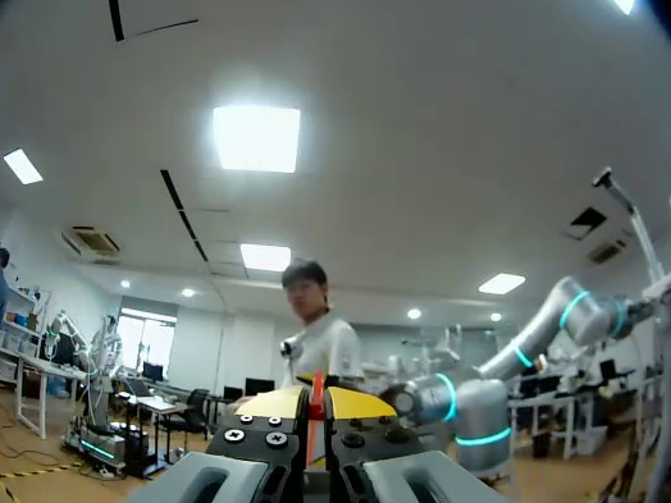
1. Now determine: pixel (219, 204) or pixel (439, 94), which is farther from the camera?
pixel (219, 204)
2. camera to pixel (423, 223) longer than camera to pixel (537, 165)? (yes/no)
yes
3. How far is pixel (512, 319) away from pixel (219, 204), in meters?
6.18
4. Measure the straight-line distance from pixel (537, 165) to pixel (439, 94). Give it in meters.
1.18
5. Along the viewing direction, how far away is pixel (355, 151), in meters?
1.93
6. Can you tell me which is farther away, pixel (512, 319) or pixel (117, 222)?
pixel (512, 319)
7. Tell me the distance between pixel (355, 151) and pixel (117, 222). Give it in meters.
2.84
